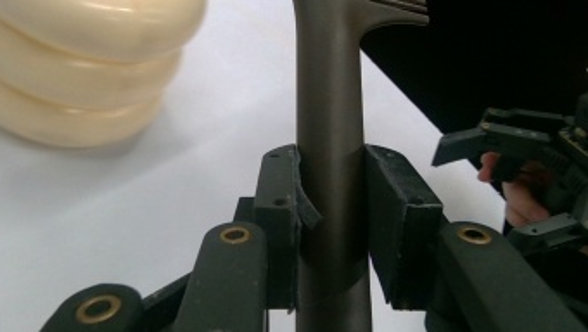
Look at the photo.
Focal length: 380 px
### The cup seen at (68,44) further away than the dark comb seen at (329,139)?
Yes

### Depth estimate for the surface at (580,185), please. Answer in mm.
~253 mm

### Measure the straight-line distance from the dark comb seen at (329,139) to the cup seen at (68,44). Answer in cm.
~11.3 cm

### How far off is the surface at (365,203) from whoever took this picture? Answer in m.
~0.091 m

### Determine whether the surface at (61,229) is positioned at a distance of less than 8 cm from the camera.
No

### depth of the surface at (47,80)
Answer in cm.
~15.6 cm

